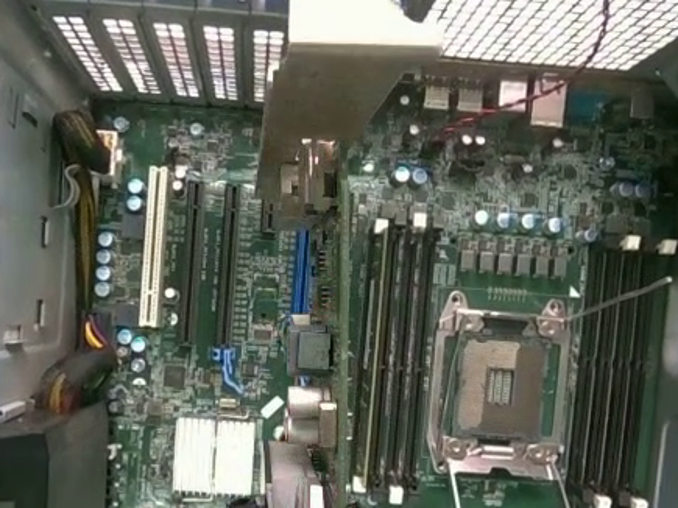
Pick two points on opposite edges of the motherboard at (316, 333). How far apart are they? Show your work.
True size: about 31.0 cm
Edges: (111, 320), (657, 356)
Size in pixels = sqrt((657 - 111)^2 + (356 - 320)^2) = 547 px
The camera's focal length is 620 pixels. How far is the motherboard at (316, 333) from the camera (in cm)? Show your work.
Distance = focal length * true size / size in pixels = 620 * 31.0 / 547 = 35.1 cm
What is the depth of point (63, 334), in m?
0.32
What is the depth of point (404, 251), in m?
0.34
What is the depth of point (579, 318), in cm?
34.6
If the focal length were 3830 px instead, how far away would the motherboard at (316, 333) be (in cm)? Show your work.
Distance = focal length * true size / size in pixels = 3830 * 31.0 / 547 = 217.1 cm
